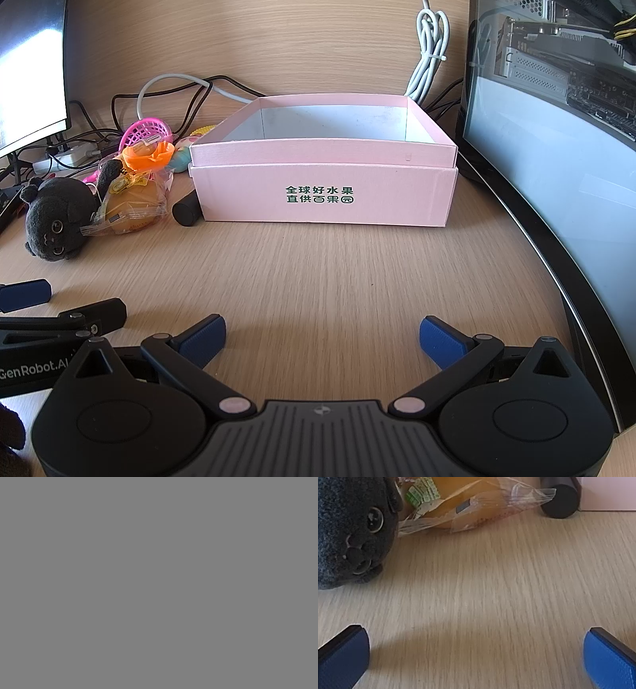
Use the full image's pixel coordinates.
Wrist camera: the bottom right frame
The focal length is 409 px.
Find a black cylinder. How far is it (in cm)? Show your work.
Location: (558, 487)
Edges: (539, 482), (576, 480)
Size in pixels = √((576 - 539)² + (482 - 480)²) = 37 px
True size ≈ 2.4 cm
Depth = focal length × true size / size in pixels = 409 × 2.4 / 37 = 26.5 cm
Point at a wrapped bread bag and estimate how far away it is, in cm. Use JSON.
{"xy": [458, 490], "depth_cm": 23.4}
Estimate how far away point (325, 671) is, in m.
0.104
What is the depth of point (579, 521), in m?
0.259
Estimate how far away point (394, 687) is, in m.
0.170
